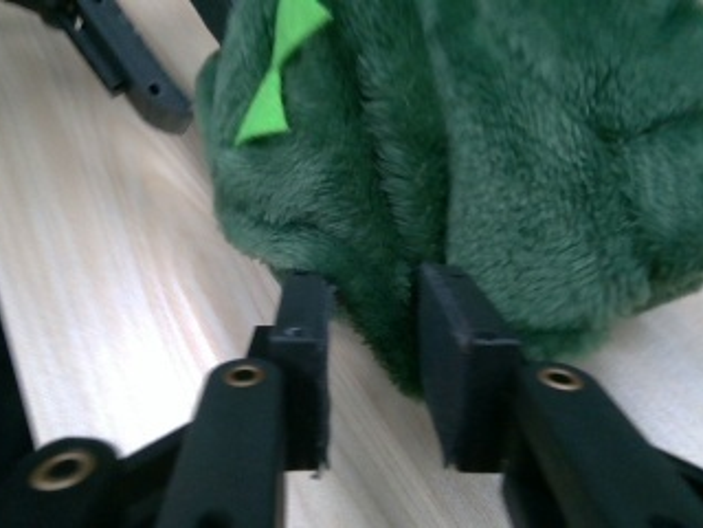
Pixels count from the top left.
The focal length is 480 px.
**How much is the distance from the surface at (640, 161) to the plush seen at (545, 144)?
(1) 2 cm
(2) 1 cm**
1

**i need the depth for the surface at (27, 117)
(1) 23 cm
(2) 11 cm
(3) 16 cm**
1

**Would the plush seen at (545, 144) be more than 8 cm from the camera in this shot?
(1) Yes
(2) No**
1

